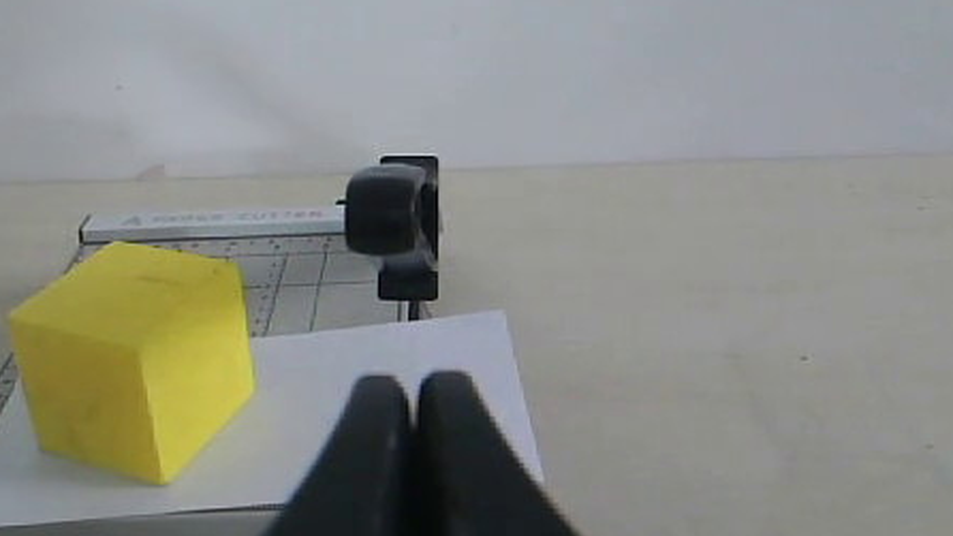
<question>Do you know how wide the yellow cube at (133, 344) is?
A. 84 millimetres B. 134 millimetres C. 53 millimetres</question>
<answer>A.</answer>
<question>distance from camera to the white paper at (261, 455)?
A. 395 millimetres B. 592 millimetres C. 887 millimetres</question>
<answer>A.</answer>
